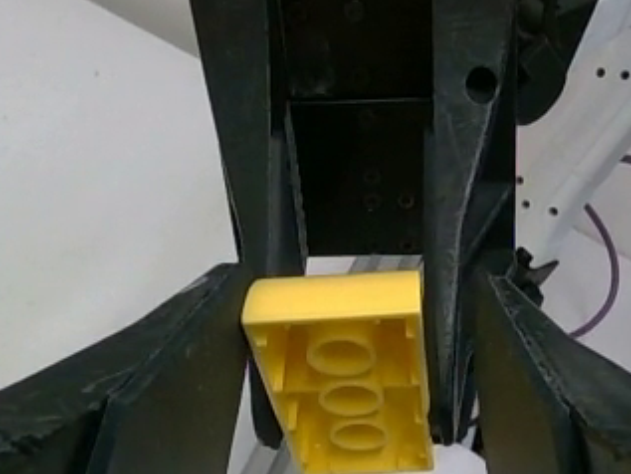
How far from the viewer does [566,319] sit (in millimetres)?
809

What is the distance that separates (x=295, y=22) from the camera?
0.203 m

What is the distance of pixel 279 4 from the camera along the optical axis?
197 mm

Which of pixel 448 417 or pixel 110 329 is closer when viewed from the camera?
pixel 448 417

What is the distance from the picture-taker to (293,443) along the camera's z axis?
168 mm

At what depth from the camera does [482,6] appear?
0.582 ft

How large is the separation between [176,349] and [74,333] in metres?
0.518

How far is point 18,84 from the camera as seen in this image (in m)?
0.778

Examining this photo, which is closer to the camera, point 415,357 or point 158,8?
point 415,357

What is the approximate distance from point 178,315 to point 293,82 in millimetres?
108

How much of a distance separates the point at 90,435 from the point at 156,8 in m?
0.960

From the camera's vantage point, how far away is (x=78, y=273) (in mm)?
636

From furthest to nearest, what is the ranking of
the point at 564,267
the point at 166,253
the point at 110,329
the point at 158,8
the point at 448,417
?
the point at 158,8
the point at 564,267
the point at 166,253
the point at 110,329
the point at 448,417

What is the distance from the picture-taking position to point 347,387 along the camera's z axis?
0.520 ft

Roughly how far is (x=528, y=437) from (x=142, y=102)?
2.580 ft

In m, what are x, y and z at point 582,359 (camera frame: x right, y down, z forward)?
(0.033, 0.015, 0.095)

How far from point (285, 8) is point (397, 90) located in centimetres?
3.6

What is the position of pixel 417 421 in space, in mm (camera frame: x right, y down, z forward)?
(21, 38, 162)

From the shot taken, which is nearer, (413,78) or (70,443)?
(70,443)

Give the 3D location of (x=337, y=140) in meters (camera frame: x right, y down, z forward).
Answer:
(0.006, -0.027, 0.218)

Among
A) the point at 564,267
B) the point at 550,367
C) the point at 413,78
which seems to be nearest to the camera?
the point at 550,367

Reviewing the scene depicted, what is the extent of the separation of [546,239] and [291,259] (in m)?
0.432

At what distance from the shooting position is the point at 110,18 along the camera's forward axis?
0.926 meters
